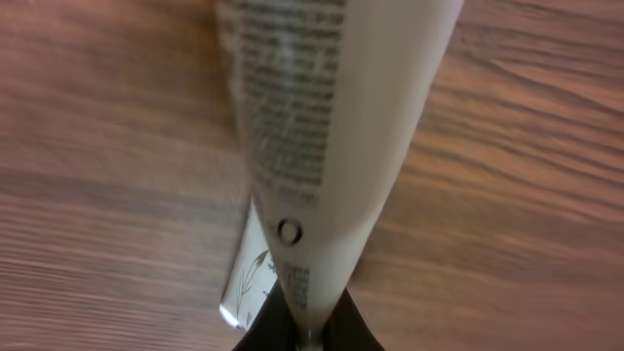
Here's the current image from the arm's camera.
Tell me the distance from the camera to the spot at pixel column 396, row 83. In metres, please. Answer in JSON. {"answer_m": 0.114}
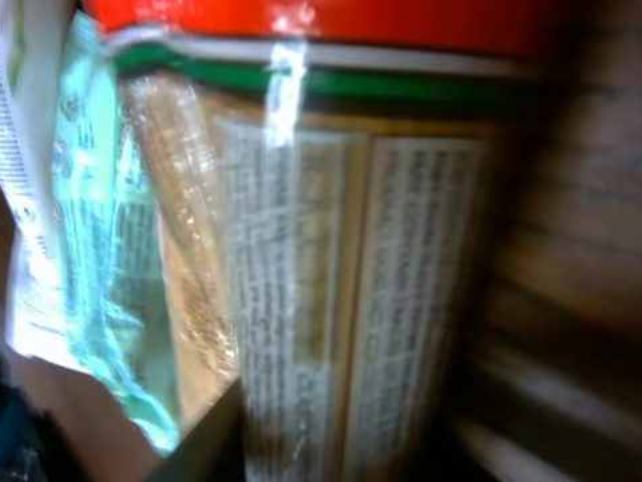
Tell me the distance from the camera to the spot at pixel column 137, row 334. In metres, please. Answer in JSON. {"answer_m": 0.124}
